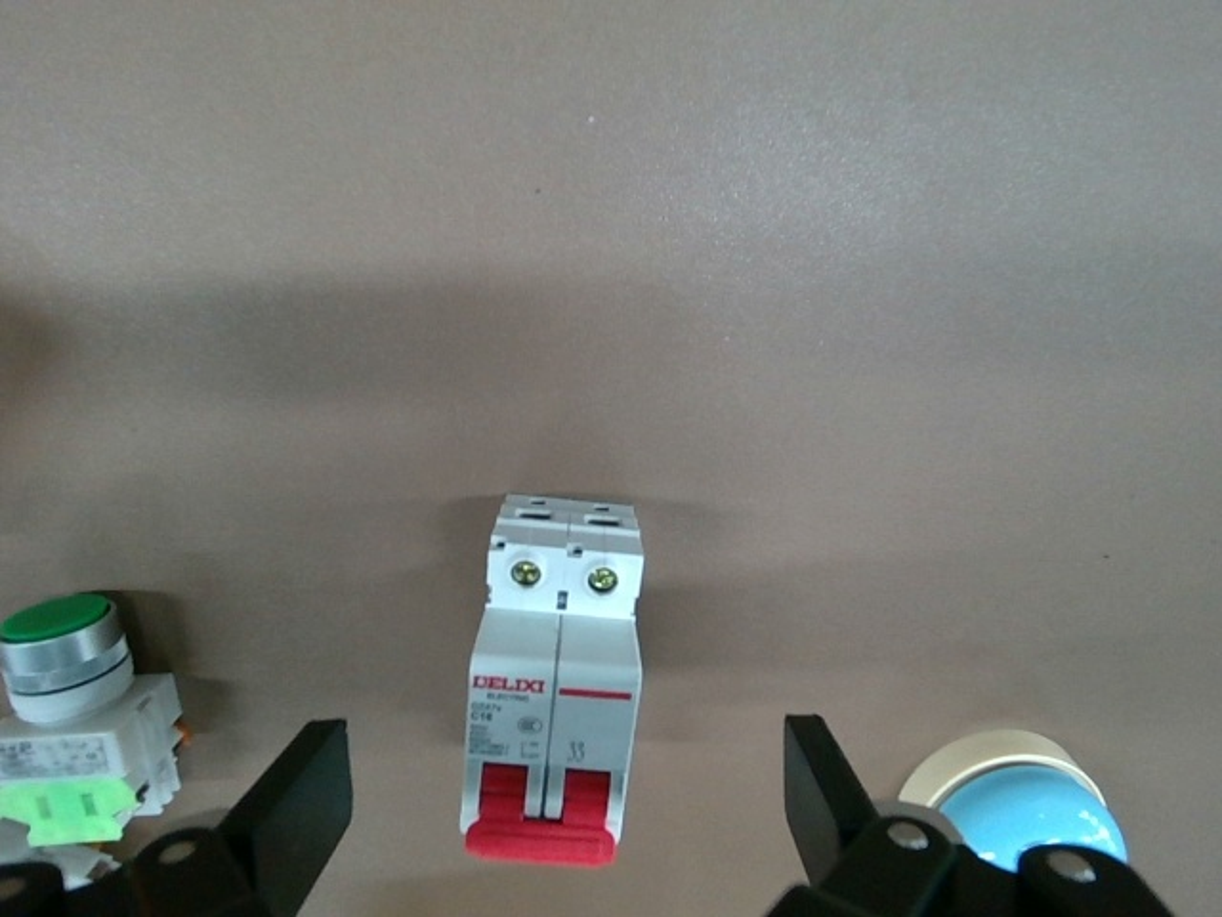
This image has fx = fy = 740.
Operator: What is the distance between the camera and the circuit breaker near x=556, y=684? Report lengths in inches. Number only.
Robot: 6.1
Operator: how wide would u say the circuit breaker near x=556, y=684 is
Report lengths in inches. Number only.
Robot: 1.4
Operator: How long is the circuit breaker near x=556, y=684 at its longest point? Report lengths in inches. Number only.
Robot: 3.5
